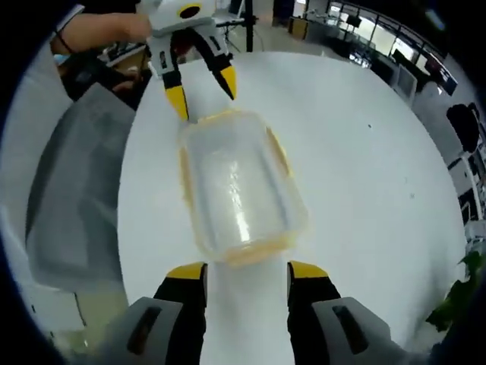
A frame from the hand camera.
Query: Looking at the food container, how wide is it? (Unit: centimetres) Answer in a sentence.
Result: From the image, the width of the food container is estimated at 16.4 centimeters.
